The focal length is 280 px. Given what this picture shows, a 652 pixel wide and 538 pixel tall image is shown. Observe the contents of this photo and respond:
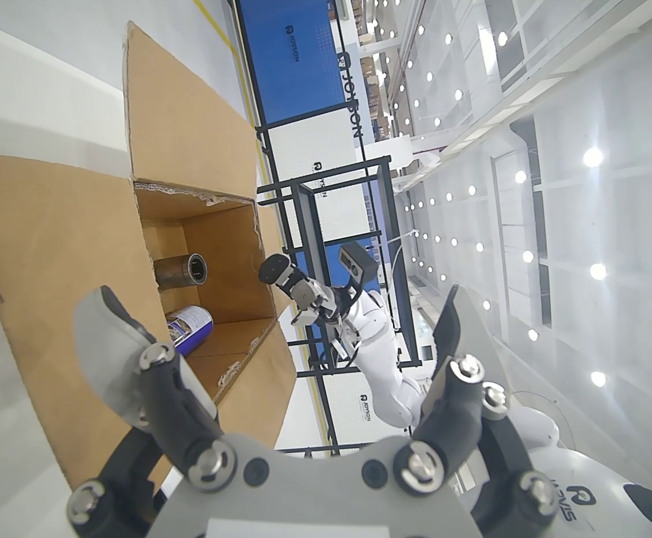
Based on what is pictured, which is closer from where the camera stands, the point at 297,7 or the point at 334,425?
the point at 297,7

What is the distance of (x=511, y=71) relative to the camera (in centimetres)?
379.1

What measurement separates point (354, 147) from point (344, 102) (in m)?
0.485

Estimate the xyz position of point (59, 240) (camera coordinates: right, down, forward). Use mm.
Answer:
(-147, -16, 142)

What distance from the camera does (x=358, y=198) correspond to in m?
3.177

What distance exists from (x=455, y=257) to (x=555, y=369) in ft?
8.751

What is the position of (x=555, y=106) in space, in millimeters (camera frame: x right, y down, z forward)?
(3088, -2188, 3645)

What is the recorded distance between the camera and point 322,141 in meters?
3.089

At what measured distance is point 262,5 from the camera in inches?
114.22

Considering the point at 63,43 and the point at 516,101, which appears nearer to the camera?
the point at 63,43

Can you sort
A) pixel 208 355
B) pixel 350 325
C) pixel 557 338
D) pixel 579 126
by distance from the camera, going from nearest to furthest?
pixel 208 355
pixel 350 325
pixel 579 126
pixel 557 338

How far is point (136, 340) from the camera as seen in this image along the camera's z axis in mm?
75

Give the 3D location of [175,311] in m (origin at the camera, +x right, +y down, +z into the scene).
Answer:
(-0.261, 0.073, 0.466)

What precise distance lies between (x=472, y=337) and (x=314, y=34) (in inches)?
149.15

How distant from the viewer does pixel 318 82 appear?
2.996 meters

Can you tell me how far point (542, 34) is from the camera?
10.883 feet

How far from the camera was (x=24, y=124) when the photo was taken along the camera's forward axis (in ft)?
0.873

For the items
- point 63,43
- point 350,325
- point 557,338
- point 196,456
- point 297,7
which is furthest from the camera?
point 557,338

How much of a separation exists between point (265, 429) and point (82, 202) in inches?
13.01

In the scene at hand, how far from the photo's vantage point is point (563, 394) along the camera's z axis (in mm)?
4305

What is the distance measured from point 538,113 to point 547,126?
25.8 centimetres

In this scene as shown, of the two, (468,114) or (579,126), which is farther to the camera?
(468,114)

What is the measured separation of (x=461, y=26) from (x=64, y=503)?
5907mm
